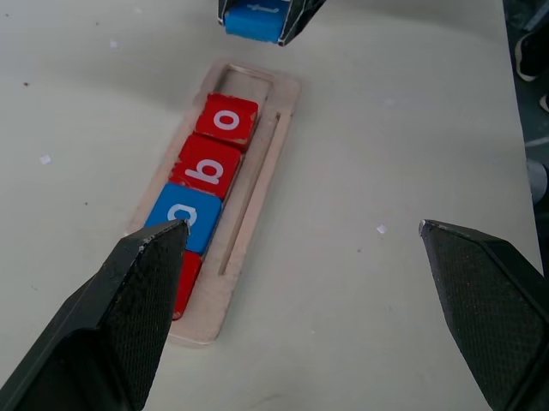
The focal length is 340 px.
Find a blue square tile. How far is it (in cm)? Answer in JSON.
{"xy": [256, 20], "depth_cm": 16.7}
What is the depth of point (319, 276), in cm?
17.3
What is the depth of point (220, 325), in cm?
15.4
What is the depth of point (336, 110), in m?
0.220
